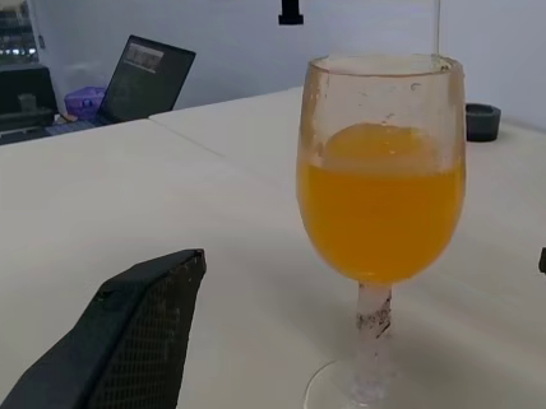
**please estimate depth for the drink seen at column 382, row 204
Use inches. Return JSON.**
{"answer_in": 7.5}

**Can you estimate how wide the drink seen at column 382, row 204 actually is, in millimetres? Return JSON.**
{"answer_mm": 66}

